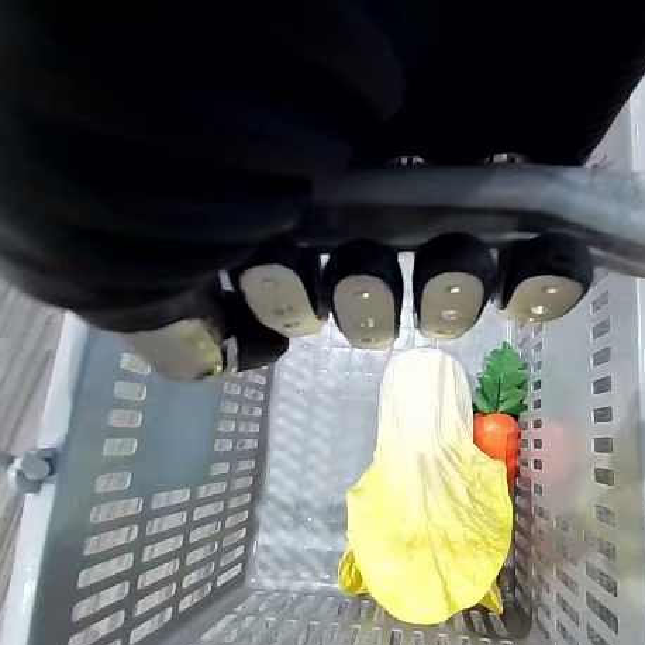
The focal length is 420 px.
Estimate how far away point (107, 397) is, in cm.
20.9
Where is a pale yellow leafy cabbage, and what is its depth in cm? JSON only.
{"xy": [426, 511], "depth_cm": 27.9}
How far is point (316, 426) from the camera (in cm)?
36.8
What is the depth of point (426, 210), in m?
0.073
